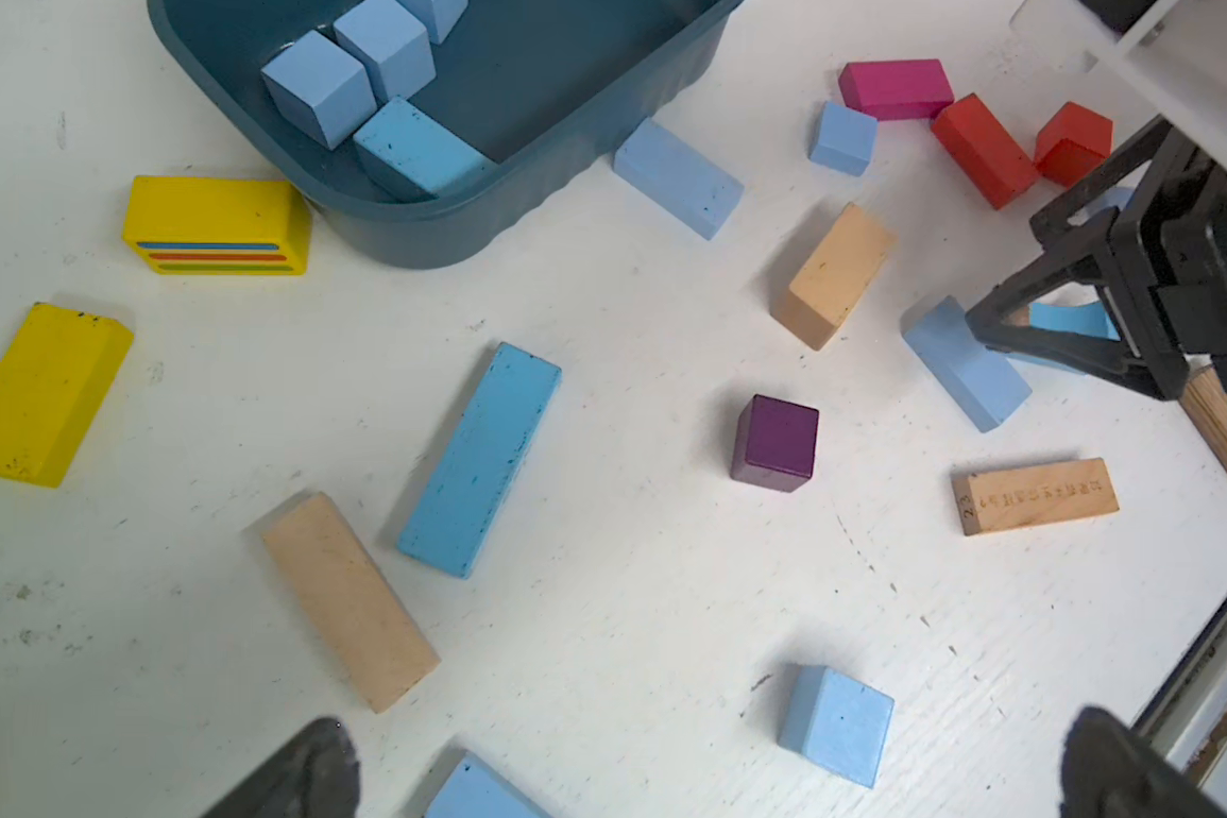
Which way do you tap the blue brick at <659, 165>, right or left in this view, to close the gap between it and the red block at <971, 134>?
right
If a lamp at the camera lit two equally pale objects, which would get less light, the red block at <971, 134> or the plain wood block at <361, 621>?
the red block
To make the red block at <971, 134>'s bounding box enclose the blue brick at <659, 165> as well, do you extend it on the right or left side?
left
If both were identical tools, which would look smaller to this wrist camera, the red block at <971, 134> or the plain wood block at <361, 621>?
the red block
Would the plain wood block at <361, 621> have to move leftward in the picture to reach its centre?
no
